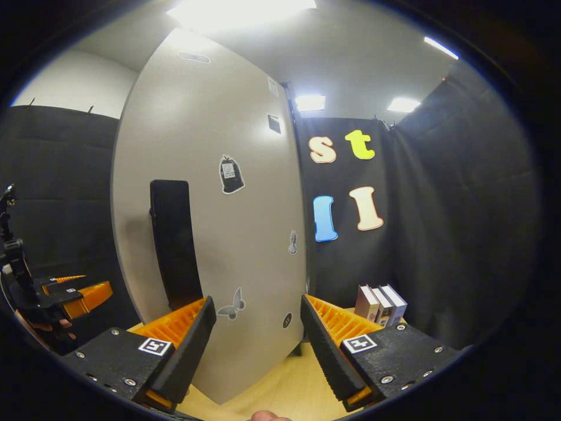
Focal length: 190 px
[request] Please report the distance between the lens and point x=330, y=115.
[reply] Point x=330, y=115 sits about 53.3 inches away.
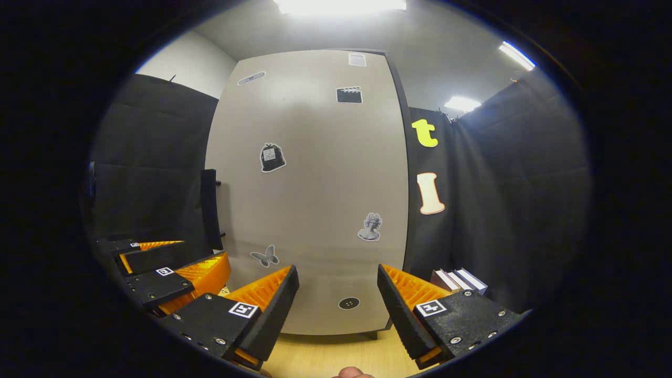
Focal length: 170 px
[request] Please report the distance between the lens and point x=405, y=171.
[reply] Point x=405, y=171 sits about 8.6 inches away.
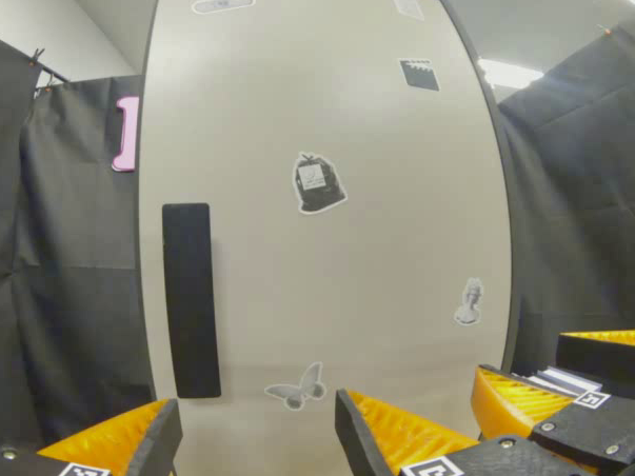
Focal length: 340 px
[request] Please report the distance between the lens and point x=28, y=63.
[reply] Point x=28, y=63 sits about 29.5 inches away.
